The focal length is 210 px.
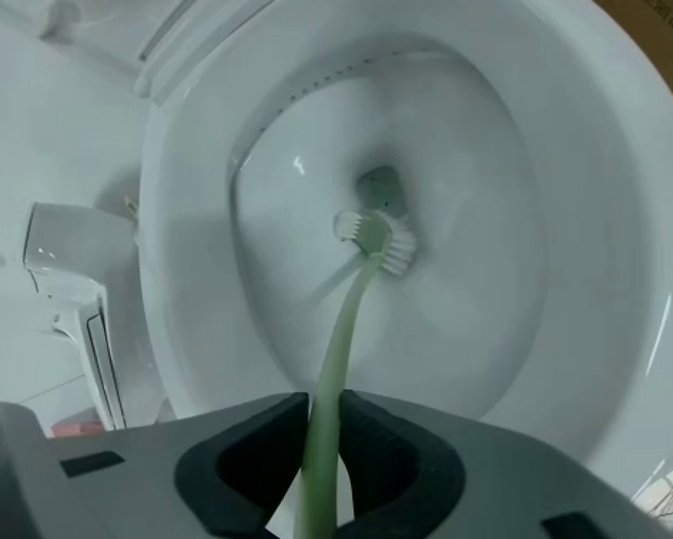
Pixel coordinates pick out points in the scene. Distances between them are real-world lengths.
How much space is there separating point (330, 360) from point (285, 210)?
8.38 inches

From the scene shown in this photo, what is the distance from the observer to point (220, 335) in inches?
5.98

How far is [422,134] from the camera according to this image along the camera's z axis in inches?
9.07

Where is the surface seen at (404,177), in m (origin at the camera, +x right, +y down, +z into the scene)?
(0.098, -0.134, 0.294)

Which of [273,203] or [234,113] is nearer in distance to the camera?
[234,113]

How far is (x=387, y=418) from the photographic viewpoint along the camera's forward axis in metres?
0.07

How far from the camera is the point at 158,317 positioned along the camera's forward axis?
132mm

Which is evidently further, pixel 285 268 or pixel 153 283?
pixel 285 268

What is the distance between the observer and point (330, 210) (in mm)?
304

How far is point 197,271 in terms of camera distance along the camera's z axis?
0.16m

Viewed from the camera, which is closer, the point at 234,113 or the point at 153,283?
the point at 153,283

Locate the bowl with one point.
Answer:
(613, 224)

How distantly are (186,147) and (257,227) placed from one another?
0.381 feet

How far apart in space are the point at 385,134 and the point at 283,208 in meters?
0.17

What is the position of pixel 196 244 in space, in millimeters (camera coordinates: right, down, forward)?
(-120, -23, 163)

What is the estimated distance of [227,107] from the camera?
0.585 ft

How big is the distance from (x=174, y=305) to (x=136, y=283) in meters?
0.55

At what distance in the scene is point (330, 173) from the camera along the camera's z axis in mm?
293
